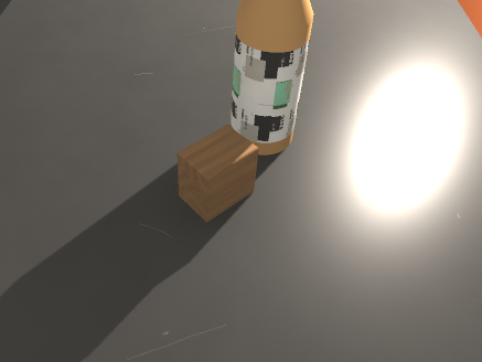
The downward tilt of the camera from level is 47 degrees.
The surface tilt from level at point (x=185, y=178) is 90 degrees.
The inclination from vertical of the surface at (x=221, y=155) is 90 degrees.
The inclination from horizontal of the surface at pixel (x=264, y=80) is 90 degrees.
